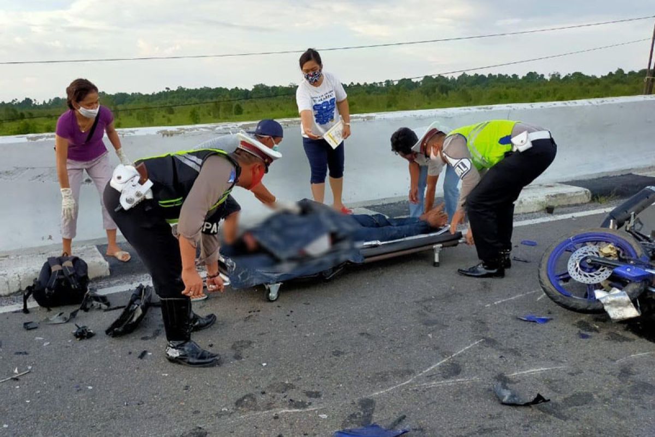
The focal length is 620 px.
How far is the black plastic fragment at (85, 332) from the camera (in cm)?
420.3
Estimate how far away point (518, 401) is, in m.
3.324
